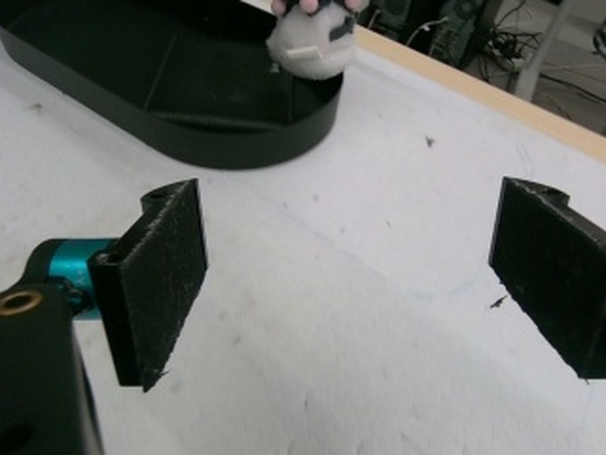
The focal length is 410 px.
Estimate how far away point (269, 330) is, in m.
0.197
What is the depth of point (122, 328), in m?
0.073
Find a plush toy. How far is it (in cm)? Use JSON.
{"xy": [311, 42], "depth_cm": 25.5}
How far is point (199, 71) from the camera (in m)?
0.298
